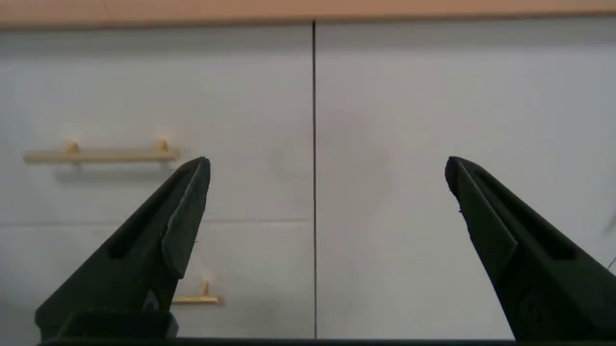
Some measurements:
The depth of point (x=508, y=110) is 288 millimetres.
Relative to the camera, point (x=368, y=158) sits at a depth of 317 millimetres.
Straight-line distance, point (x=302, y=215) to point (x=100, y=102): 226 millimetres.
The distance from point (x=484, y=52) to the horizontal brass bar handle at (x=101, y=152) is 354 millimetres.
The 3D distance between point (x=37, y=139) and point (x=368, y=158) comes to 313 millimetres.
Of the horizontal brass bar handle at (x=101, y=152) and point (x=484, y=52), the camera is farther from the horizontal brass bar handle at (x=101, y=152).
